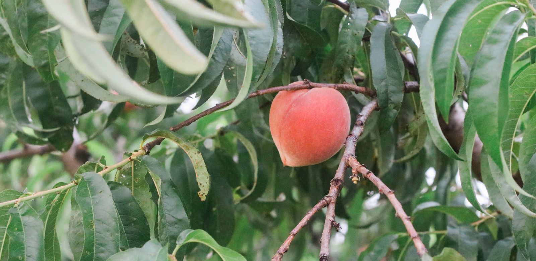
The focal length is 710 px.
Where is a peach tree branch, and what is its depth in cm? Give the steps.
Pixel: (391, 199)
Endpoints: (352, 156), (426, 251)
Apparent size = √((426 − 352)² + (251 − 156)²) = 120 px
Actual size ≈ 8.7 cm
Distance from the camera = focal length × actual size / apparent size = 710 × 8.7 / 120 = 51.5 cm
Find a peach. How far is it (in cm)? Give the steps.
Pixel: (308, 124)
Endpoints: (279, 151), (341, 94)
Apparent size = √((341 − 279)² + (151 − 94)²) = 84 px
Actual size ≈ 7.4 cm
Distance from the camera = focal length × actual size / apparent size = 710 × 7.4 / 84 = 62.5 cm
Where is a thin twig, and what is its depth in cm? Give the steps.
Pixel: (291, 88)
Endpoints: (169, 128), (416, 81)
Apparent size = √((416 − 169)² + (128 − 81)²) = 251 px
Actual size ≈ 22.9 cm
Distance from the camera = focal length × actual size / apparent size = 710 × 22.9 / 251 = 64.8 cm
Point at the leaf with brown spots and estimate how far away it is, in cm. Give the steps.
Pixel: (193, 158)
Endpoints: (160, 130), (209, 187)
Apparent size = √((209 − 160)² + (187 − 130)²) = 75 px
Actual size ≈ 6.4 cm
Distance from the camera = focal length × actual size / apparent size = 710 × 6.4 / 75 = 60.6 cm
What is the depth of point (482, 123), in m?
0.496
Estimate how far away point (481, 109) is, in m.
0.497
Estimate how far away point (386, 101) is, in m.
0.636
